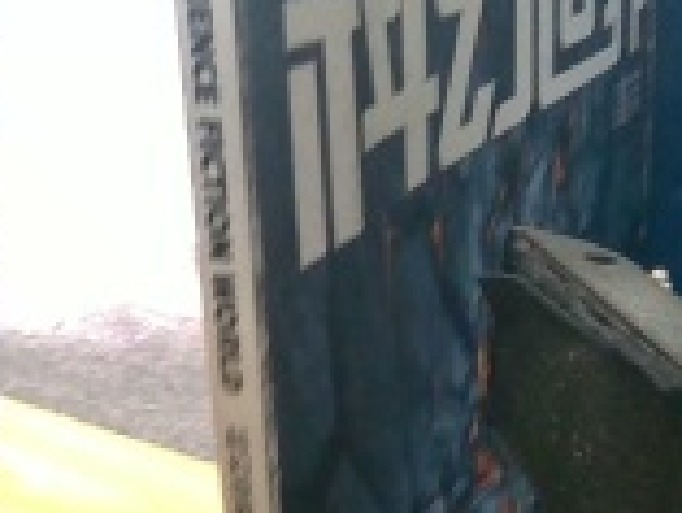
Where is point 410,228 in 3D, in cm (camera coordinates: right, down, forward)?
(0.9, -0.4, 13.0)

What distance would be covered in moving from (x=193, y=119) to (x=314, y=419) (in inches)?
1.51

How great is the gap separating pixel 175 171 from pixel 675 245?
154.0cm

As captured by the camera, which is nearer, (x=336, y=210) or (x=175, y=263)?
(x=336, y=210)

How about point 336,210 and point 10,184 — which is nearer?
point 336,210

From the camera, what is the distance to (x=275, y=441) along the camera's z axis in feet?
0.34

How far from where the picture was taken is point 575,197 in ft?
0.68

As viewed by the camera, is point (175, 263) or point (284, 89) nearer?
point (284, 89)

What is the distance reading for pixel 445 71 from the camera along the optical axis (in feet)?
0.44

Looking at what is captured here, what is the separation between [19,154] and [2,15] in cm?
27.7

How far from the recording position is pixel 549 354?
0.305 ft

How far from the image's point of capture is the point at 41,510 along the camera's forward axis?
1.147 feet

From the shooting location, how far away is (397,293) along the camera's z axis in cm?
12.4

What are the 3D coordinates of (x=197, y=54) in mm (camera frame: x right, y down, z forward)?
(-14, -19, 89)

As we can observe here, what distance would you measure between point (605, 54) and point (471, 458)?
0.10 m

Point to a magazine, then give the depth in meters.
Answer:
(462, 158), 0.145 meters

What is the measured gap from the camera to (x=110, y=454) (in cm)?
38.7

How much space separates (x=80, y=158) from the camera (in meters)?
1.79
